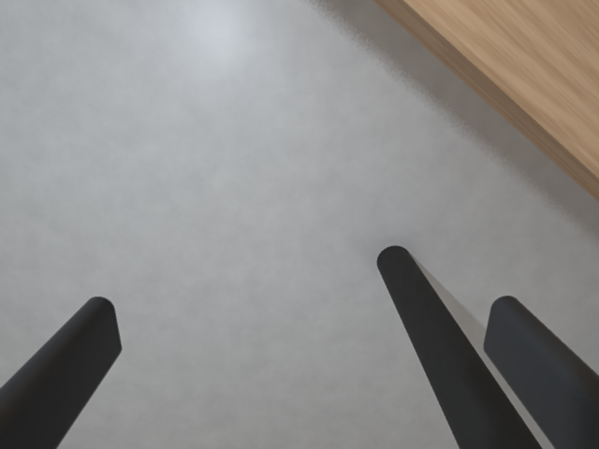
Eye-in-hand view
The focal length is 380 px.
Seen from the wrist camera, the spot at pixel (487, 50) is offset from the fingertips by 6.4 centimeters to the right.
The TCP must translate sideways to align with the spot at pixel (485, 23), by 6.2 centimeters to the right.
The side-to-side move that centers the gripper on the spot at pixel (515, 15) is 7.2 centimeters to the right.
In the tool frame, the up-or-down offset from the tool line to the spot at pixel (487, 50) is 7.8 centimeters up.
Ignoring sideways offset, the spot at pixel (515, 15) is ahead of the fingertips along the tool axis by 4.6 centimeters.
